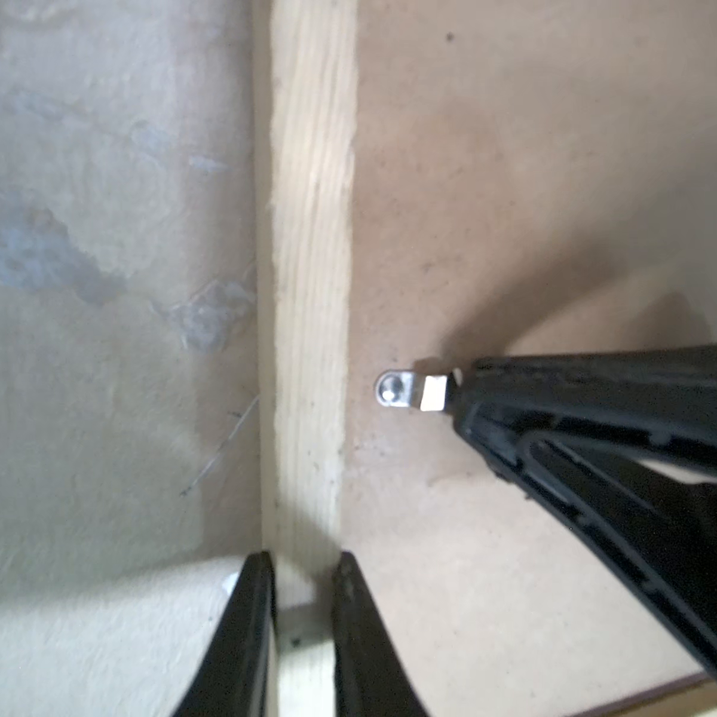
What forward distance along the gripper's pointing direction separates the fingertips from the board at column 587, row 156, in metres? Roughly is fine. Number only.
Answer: 0.04
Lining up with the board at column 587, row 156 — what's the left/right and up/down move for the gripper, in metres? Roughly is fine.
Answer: 0.07 to the right, 0.08 up
